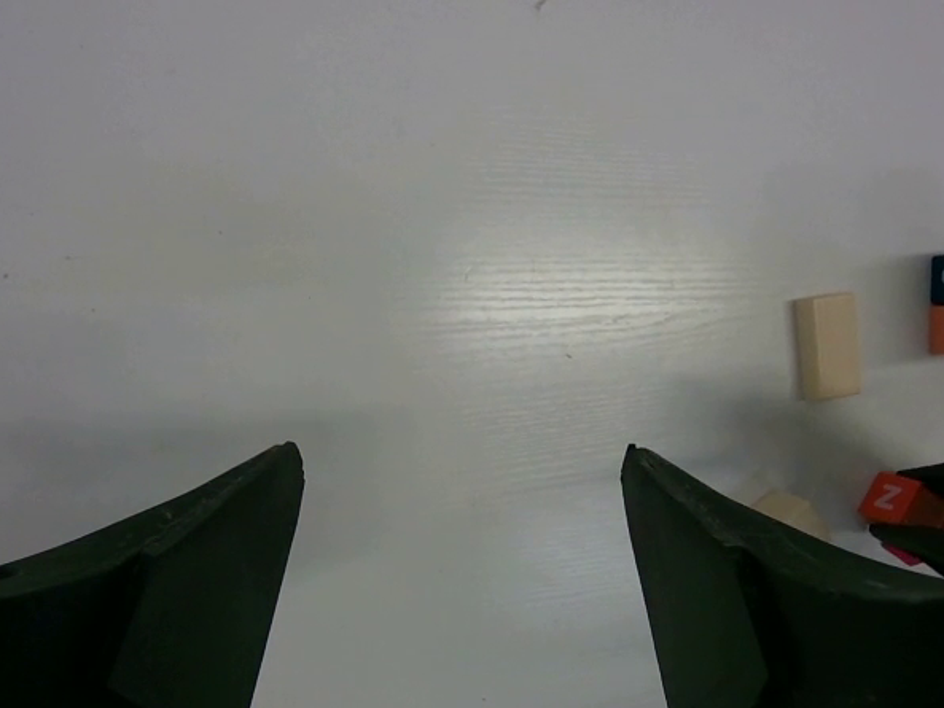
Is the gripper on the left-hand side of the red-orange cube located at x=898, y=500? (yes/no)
yes
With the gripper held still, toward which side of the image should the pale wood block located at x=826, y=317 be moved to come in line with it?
left
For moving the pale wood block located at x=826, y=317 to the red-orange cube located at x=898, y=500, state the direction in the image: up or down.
down
